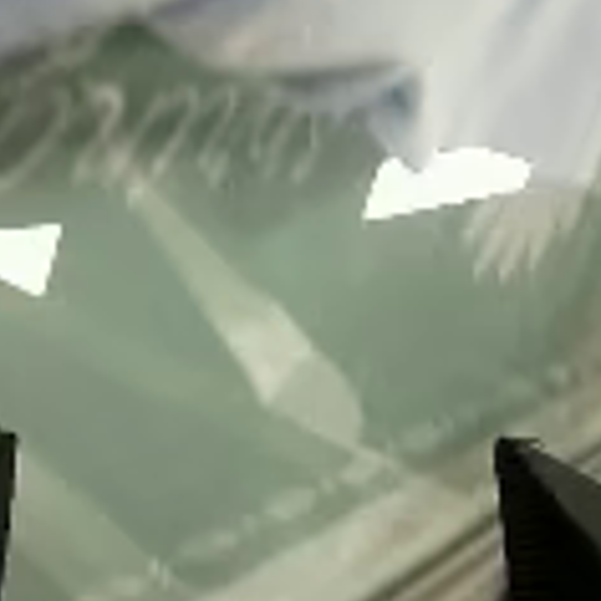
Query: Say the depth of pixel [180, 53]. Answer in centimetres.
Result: Pixel [180, 53] sits about 20.6 centimetres away.
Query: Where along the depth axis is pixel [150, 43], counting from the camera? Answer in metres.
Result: Depth: 0.198 metres.
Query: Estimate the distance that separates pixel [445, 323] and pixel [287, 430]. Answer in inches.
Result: My estimate is 3.0 inches.
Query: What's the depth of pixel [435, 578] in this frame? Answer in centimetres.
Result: I'd estimate 49.5 centimetres.
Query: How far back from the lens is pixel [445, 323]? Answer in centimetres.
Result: Approximately 36.8 centimetres.
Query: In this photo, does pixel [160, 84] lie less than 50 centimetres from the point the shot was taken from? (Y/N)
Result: Y
